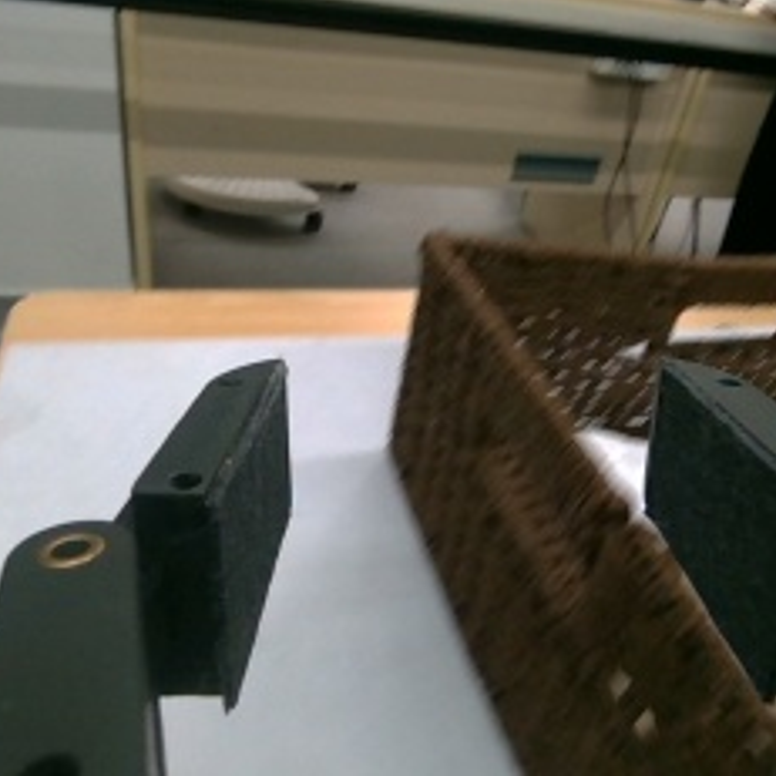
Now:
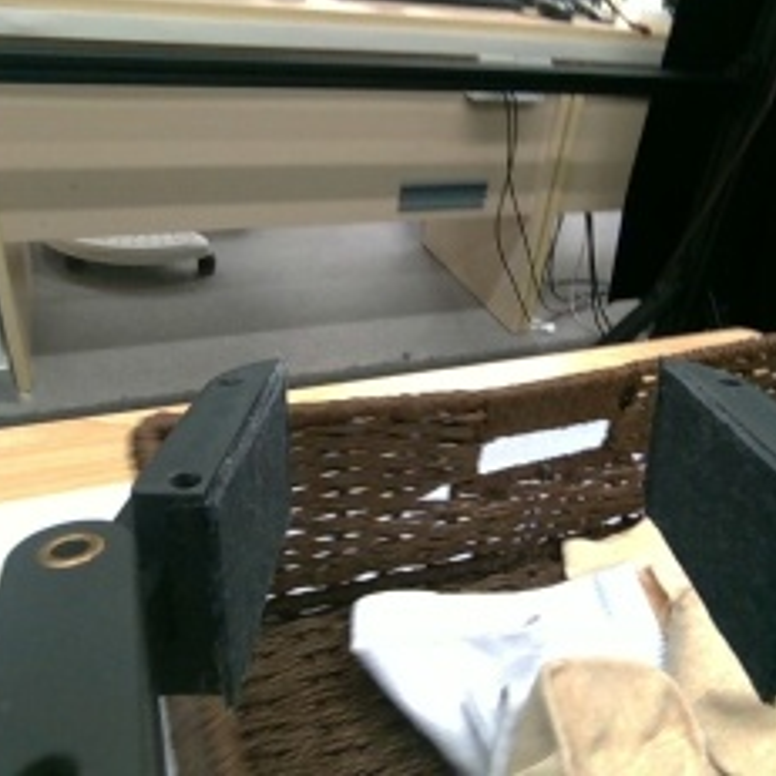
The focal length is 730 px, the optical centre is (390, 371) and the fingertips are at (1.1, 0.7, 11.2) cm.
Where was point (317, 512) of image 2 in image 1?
[539, 347]
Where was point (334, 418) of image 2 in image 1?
[571, 260]
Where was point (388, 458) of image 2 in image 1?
[603, 306]
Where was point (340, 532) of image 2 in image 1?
[557, 370]
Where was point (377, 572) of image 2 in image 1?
[572, 419]
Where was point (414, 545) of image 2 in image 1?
[609, 397]
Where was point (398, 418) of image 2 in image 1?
[618, 270]
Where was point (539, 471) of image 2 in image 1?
[722, 347]
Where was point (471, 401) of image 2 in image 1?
[680, 266]
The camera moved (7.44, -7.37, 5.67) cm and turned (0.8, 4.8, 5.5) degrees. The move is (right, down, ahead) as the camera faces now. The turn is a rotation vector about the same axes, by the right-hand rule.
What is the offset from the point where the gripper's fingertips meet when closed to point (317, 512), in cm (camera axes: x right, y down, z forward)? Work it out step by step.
In image 1: (539, 347)
Lens distortion: small
Without the rotation = (539, 347) rotated by (-0.8, -4.8, -5.5) degrees = (474, 346)
Disparity in y = 346 − 512 = -166 px
Pixels from centre = 346 − 371 = -25 px
Depth = (focal length × move down − pixels from centre × move ahead) / disparity = (730 × (-7.37) − (-25) × 5.67) / (-166) = (-5380.1 − (-141.75)) / (-166) = -5238.35 / (-166) = 31.6 cm
Right of the camera = (x − centre x) × depth / focal length = (317 − 390) × 31.6 / 730 = -3.2 cm
Down from the camera = (y − centre y) × depth / focal length = (512 − 371) × 31.6 / 730 = 6.1 cm
Offset = (right, down, depth) − fingertips = (-3.2, 6.1, 31.6) − (1.1, 0.7, 11.2) = (-4.3, 5.4, 20.4) cm
Between the fingers? no
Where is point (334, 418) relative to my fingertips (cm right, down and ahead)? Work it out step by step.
In image 1: (571, 260)
Lens distortion: small
Without the rotation = (571, 260) rotated by (-0.8, -4.8, -5.5) degrees = (496, 259)
Disparity in x = 496 − 334 = 162 px
Pixels from centre = 496 − 390 = 106 px
Depth = (focal length × move right − pixels from centre × move ahead) / disparity = (730 × 7.44 − 106 × 5.67) / 162 = (5431.2 − 601.02) / 162 = 4830.18 / 162 = 29.8 cm
Right of the camera = (x − centre x) × depth / focal length = (334 − 390) × 29.8 / 730 = -2.3 cm
Down from the camera = (y − centre y) × depth / focal length = (418 − 371) × 29.8 / 730 = 1.9 cm
Offset = (right, down, depth) − fingertips = (-2.3, 1.9, 29.8) − (1.1, 0.7, 11.2) = (-3.4, 1.2, 18.6) cm
Between the fingers? no
